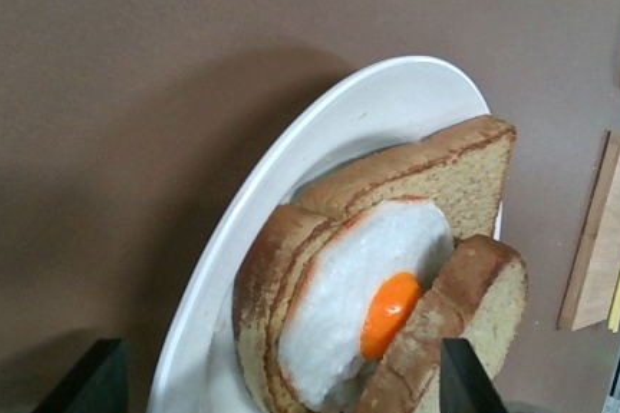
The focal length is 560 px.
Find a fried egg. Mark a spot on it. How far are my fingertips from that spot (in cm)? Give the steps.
Where the fingertips would meet: at (284, 352), depth ≈ 16.4 cm
Fried egg: at (358, 294), depth ≈ 19.4 cm
Ahead = object depth - fingertip depth = 19.4 - 16.4 = 3.0 cm
Right of the fingertips ≈ 2.4 cm
Down from the fingertips ≈ -0.9 cm
Distance = sqrt(ahead^2 + right^2 + down^2) = sqrt(3.0^2 + 2.4^2 + (-0.9)^2) = 3.9 cm
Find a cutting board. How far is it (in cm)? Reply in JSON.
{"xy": [603, 247], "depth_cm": 67.7}
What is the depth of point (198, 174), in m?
0.18
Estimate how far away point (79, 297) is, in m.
0.15
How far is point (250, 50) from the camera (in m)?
0.18
